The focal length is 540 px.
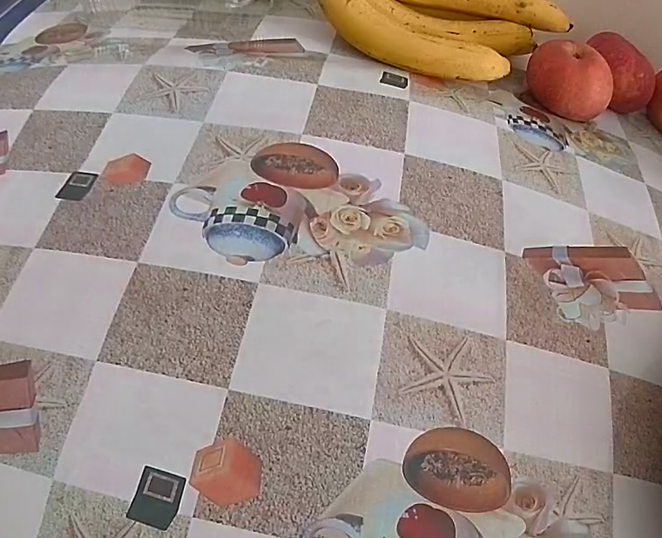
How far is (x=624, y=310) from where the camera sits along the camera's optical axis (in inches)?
11.55

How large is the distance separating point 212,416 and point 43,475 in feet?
0.27

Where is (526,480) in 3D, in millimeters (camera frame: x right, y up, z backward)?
(93, -92, -222)

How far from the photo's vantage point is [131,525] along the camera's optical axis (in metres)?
0.19

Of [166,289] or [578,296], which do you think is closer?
[166,289]

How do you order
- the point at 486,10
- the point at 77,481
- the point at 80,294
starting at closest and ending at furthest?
the point at 77,481 < the point at 80,294 < the point at 486,10

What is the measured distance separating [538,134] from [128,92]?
0.980 feet

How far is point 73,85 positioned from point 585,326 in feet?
1.25

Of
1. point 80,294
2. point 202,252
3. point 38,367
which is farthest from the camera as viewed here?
point 202,252

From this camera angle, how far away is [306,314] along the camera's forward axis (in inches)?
10.25

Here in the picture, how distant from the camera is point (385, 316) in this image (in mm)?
266

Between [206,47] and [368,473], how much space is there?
0.35 metres

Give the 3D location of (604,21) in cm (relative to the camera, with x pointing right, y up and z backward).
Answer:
(27.7, 26.9, -45.7)

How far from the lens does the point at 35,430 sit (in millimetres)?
206

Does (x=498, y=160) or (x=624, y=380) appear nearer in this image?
(x=624, y=380)

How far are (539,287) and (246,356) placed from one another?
0.17 meters

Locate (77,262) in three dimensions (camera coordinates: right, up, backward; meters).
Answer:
(-0.135, 0.009, -0.266)

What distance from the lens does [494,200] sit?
0.33 m

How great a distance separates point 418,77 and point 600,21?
0.24m

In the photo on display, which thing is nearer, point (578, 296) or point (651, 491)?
point (651, 491)

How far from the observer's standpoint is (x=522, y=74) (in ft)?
1.47

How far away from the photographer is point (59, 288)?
0.834 ft

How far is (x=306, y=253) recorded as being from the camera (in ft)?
0.93
